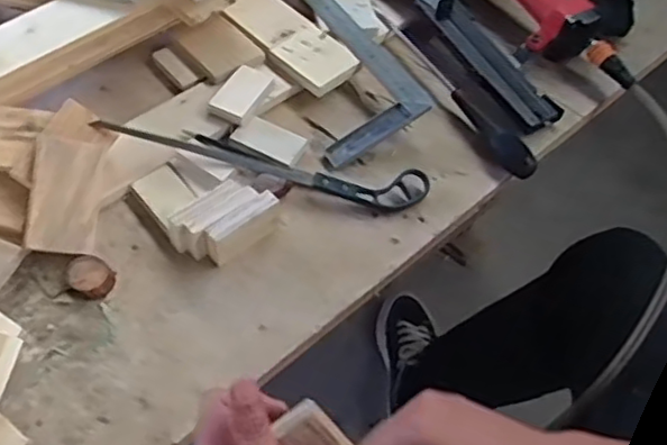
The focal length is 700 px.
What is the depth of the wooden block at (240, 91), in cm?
75.8
